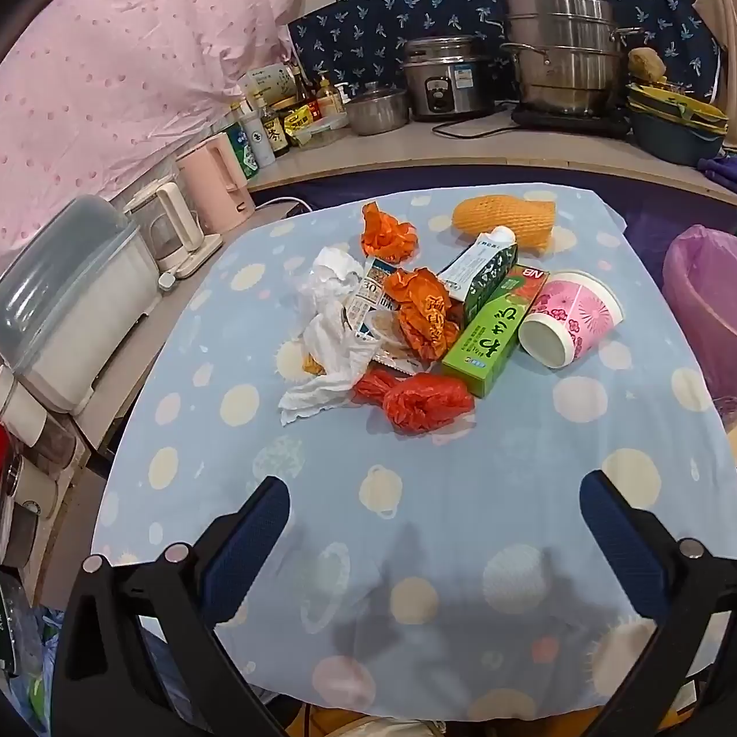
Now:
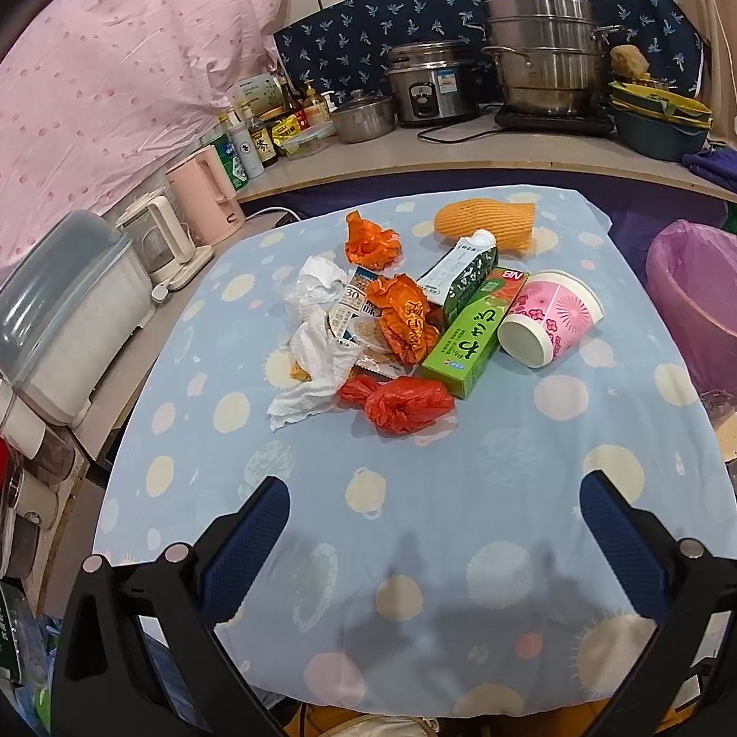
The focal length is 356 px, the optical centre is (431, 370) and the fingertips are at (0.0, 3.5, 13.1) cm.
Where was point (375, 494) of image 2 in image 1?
[390, 493]
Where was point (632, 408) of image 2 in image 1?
[649, 412]
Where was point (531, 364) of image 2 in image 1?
[551, 364]
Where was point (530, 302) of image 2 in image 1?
[552, 301]
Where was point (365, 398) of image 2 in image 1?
[382, 394]
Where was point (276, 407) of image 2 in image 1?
[288, 401]
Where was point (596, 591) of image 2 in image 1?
[612, 596]
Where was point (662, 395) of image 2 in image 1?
[678, 400]
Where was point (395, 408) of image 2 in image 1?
[414, 405]
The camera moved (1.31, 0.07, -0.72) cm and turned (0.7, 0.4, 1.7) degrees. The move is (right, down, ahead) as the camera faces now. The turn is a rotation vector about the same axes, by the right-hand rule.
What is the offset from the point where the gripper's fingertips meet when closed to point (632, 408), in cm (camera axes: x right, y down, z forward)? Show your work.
Same point in image 1: (649, 412)
Lens distortion: too large to triangulate
Depth by eye ≈ 26.9 cm
Right of the camera ≈ 17.2 cm
Down from the camera ≈ 3.2 cm
Offset = (right, down, depth) − fingertips = (17.2, 3.2, 26.9) − (0.0, 3.5, 13.1) = (17.2, -0.3, 13.8) cm
Would closing now pinch that exact spot? no
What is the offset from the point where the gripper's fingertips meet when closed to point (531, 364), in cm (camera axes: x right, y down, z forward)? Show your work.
Same point in image 1: (551, 364)
Lens distortion: too large to triangulate
Depth by eye ≈ 30.5 cm
Right of the camera ≈ 8.8 cm
Down from the camera ≈ -0.6 cm
Offset = (right, down, depth) − fingertips = (8.8, -0.6, 30.5) − (0.0, 3.5, 13.1) = (8.8, -4.1, 17.4) cm
Would closing now pinch that exact spot? no
